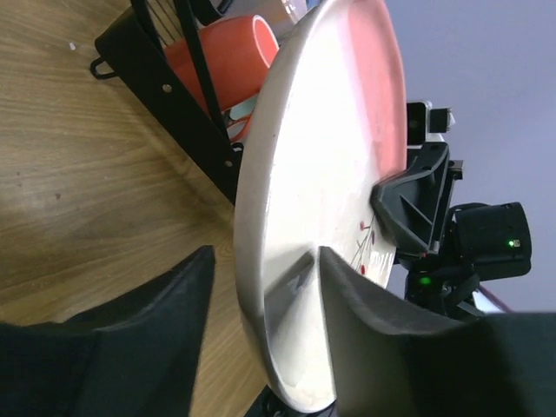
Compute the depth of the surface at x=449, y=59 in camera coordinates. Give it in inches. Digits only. 24.5
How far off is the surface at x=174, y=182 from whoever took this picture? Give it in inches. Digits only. 14.3
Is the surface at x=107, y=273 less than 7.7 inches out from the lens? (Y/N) N
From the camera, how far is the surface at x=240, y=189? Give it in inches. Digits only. 4.1
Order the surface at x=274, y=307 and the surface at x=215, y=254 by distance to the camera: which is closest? surface at x=274, y=307
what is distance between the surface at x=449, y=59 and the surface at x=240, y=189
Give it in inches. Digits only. 26.4
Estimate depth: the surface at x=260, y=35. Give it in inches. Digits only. 12.4
